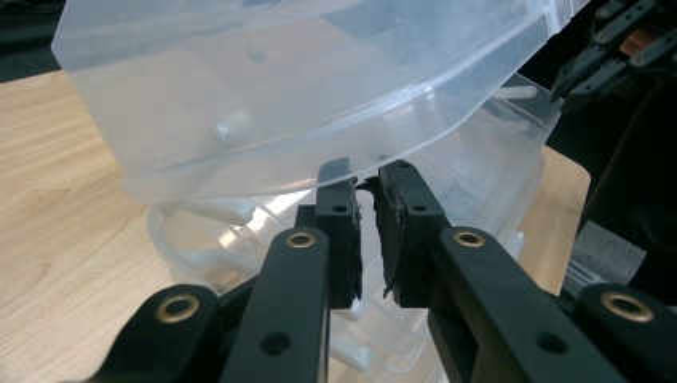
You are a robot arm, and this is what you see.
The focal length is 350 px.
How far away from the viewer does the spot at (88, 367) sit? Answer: 228 mm
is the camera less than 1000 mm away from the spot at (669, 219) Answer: yep
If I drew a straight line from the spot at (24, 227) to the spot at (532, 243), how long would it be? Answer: 497 mm
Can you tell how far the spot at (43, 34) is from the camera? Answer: 1482 mm
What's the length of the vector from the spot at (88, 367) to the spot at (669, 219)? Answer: 626 mm
